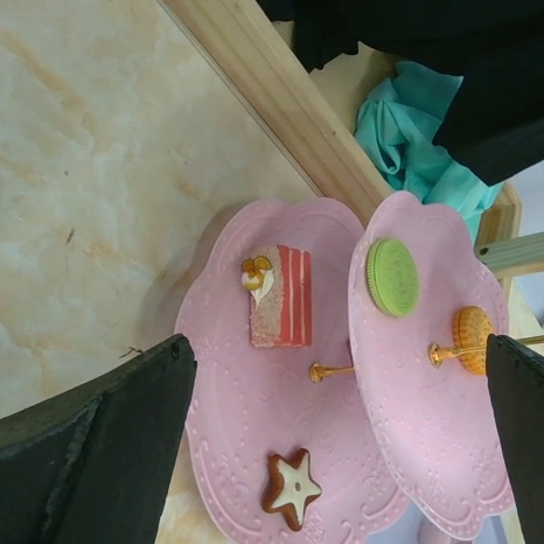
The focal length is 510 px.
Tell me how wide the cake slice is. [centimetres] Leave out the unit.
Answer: 4.0
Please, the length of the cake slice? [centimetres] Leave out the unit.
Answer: 6.5
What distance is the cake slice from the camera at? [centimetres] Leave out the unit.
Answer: 32.3
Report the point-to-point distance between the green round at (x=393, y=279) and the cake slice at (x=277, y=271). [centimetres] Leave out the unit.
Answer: 8.1
